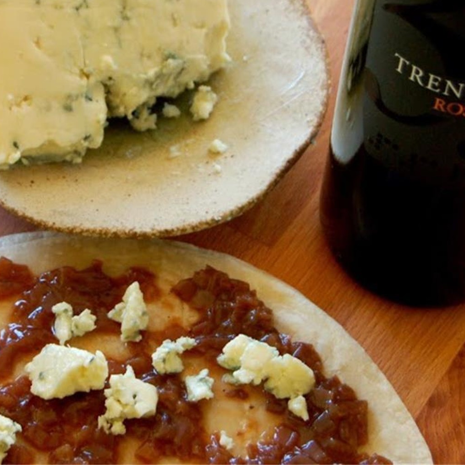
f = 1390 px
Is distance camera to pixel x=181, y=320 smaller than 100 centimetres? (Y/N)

Y

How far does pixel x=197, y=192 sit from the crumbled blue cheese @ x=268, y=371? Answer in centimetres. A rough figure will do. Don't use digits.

Seven centimetres

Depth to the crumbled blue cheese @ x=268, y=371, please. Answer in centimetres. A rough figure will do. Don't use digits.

Forty-four centimetres

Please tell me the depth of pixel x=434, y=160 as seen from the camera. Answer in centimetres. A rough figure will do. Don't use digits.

Forty-one centimetres

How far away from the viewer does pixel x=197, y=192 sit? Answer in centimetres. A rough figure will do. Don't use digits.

Forty-six centimetres

